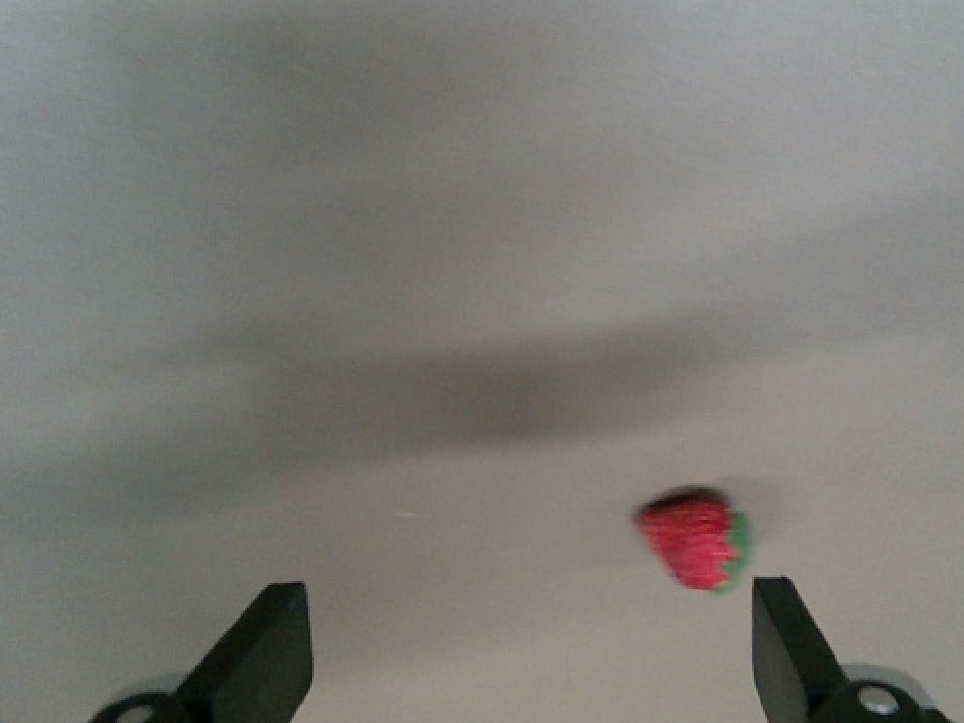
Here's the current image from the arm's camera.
Estimate the small red strawberry at (690, 527)'s real width, not how big it looks in the image. In inches, please.
about 1.1 inches
